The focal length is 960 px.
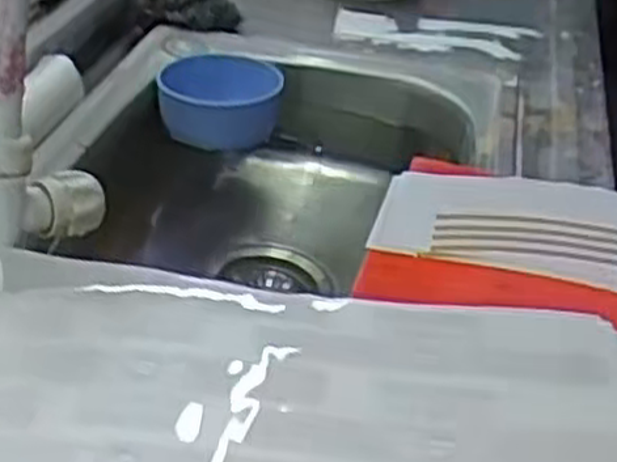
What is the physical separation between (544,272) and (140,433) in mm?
288

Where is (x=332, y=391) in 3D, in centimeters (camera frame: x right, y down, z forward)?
(1.2, 8.3, 49.6)

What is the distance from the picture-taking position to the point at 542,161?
2.572ft

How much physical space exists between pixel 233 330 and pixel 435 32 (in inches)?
22.22

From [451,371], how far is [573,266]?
15.2cm

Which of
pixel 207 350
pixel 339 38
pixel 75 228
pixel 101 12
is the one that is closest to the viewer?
pixel 207 350

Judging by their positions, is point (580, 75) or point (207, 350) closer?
point (207, 350)

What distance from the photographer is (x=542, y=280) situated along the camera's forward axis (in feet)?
1.99

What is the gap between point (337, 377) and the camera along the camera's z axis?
0.51 meters

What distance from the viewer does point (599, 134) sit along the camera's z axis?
815 mm

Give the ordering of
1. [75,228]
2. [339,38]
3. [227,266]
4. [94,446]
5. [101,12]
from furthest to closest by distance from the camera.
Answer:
[339,38]
[101,12]
[227,266]
[75,228]
[94,446]

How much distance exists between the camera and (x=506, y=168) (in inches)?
32.00

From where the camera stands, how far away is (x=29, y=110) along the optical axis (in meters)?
0.83

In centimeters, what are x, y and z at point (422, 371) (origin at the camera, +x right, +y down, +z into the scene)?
(6.0, 7.4, 51.4)

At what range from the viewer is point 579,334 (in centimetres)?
56.3

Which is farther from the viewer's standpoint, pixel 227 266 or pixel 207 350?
pixel 227 266

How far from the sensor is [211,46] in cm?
92.8

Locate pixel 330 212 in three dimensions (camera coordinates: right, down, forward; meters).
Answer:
(0.019, -0.016, 0.821)

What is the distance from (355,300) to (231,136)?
0.32m

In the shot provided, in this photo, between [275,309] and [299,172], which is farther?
[299,172]

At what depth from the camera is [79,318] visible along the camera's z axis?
0.53 meters

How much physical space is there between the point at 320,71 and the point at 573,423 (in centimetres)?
50.9

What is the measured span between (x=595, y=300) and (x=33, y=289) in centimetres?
33.6
